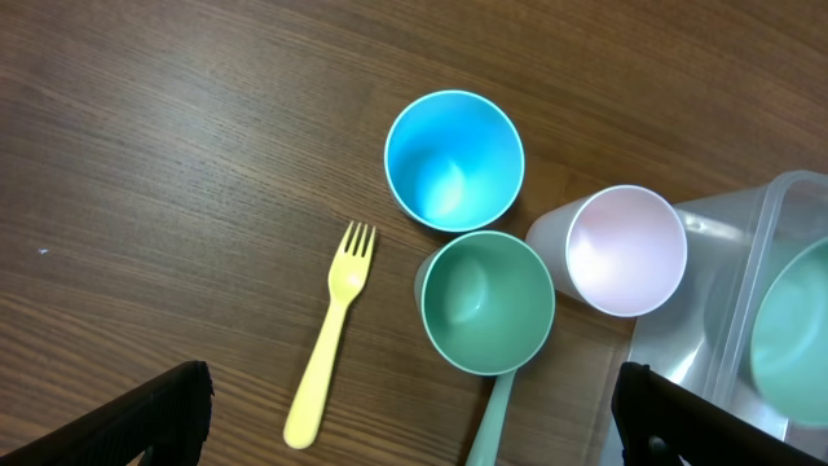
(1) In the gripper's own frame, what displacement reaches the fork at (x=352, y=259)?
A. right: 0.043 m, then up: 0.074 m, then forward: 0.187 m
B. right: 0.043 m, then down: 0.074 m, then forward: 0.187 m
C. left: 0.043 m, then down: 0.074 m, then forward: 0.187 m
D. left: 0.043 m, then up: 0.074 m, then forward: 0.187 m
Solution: C.
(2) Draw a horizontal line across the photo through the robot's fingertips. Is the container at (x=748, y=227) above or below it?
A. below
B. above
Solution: B.
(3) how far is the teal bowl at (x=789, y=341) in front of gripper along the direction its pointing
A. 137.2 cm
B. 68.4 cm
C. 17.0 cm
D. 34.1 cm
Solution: C.
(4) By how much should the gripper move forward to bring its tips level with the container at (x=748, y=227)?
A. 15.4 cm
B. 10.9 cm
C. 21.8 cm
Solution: A.
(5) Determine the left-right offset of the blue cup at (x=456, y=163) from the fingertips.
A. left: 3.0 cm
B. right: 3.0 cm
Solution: B.
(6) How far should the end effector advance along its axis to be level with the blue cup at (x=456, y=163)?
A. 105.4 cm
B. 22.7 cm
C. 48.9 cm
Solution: B.
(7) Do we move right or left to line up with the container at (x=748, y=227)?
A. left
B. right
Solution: B.
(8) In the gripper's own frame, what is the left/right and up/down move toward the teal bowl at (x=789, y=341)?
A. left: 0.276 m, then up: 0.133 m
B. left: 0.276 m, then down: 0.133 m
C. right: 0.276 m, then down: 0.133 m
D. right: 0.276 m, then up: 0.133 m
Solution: C.
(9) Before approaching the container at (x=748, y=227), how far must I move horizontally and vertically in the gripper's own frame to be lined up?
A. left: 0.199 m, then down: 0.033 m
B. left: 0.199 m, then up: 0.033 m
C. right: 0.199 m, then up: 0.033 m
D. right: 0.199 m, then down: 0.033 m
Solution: D.
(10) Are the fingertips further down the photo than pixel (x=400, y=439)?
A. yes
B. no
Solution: B.
